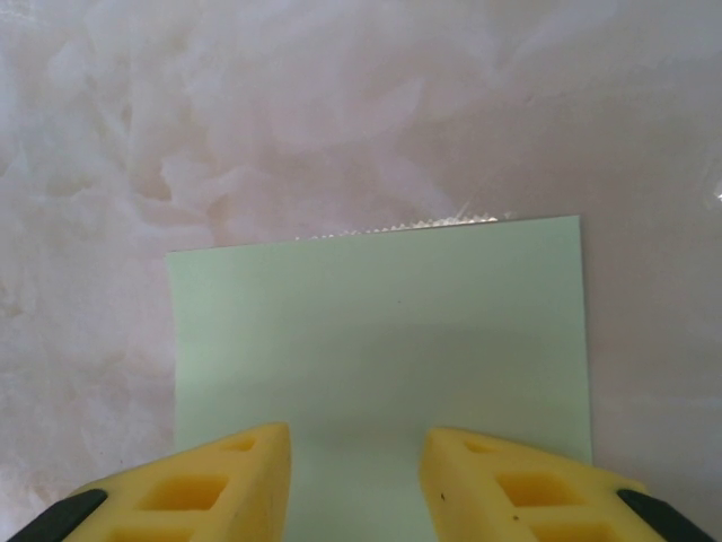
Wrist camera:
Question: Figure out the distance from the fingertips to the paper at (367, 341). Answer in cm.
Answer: Around 2.2 cm to the paper at (367, 341).

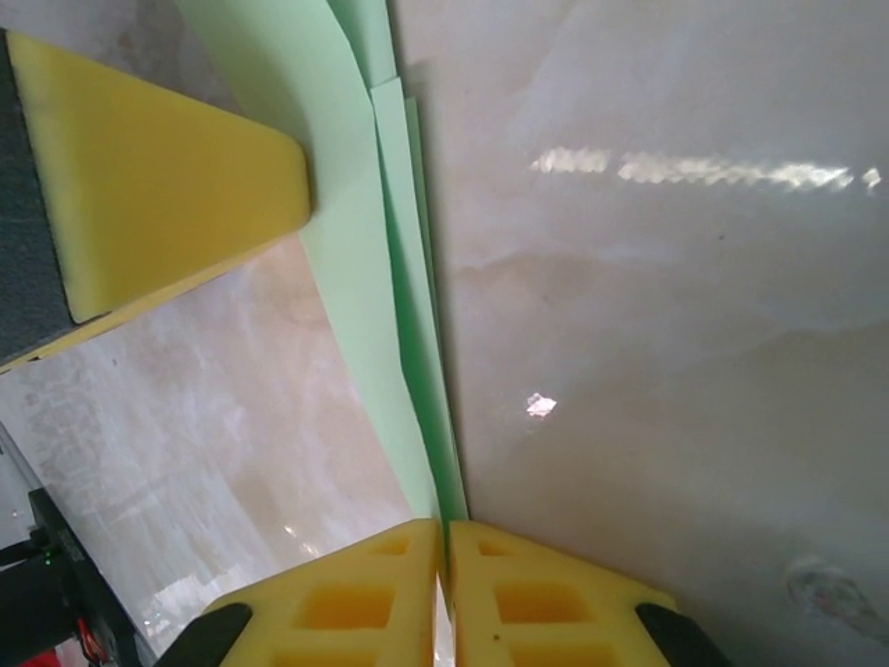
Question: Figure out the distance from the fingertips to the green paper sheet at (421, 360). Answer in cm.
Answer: Around 3.4 cm to the green paper sheet at (421, 360).

